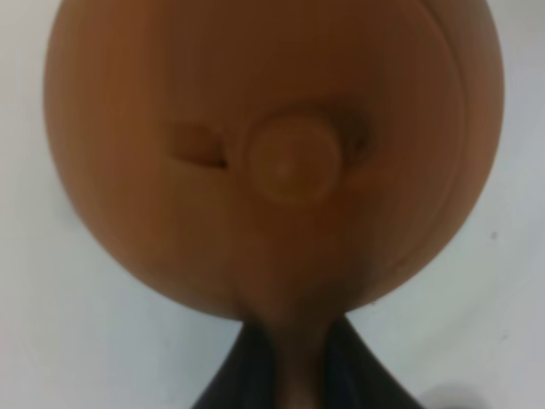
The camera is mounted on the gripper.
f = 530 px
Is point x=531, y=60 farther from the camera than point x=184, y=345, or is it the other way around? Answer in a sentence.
Point x=531, y=60 sits farther back.
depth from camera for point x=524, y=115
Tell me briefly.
About 29.4cm from the camera.
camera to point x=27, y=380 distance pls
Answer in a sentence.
The depth is 21.9cm.
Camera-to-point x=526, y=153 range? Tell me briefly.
30.3cm or so.
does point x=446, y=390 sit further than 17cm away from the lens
yes
